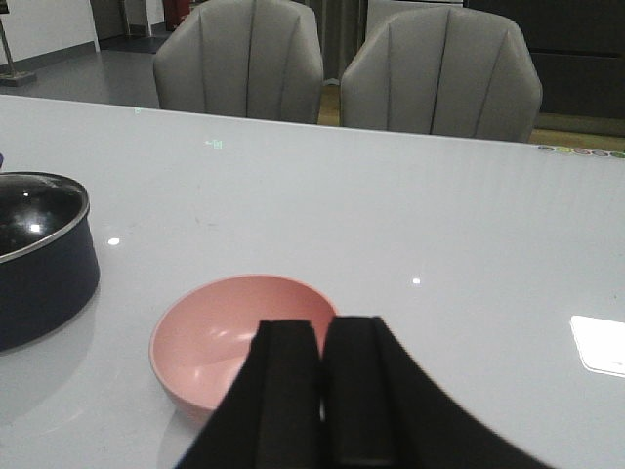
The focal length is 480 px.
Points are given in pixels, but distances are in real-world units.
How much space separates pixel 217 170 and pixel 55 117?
491mm

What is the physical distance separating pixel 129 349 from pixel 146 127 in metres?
0.625

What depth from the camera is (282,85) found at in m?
1.206

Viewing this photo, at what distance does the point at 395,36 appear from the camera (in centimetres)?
112.2

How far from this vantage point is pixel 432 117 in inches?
45.68

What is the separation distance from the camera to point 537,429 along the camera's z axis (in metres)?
0.340

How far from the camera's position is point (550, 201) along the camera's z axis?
63.5cm

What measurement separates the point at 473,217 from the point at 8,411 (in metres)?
0.509

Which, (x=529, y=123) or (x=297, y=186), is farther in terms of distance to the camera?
(x=529, y=123)

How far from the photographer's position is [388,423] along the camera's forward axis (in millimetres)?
82

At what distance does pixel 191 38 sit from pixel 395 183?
0.783m

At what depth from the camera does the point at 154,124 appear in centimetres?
94.2

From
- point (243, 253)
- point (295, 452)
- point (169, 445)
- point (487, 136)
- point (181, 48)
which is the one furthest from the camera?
point (181, 48)

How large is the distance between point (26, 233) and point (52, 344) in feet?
0.324

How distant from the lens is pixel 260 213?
0.610m

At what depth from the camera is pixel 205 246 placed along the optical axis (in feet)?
1.780

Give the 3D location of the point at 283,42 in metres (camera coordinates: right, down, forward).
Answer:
(-0.082, -0.451, 1.192)

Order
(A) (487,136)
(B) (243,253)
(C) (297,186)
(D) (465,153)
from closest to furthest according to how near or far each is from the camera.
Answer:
(B) (243,253)
(C) (297,186)
(D) (465,153)
(A) (487,136)

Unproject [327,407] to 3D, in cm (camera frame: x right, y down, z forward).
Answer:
(0.2, 3.4, 9.0)

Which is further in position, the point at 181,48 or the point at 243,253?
the point at 181,48

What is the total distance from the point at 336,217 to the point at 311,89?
623 mm

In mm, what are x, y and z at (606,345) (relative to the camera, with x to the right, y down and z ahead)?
(247, 103, 410)

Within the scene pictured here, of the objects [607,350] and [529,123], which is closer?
[607,350]
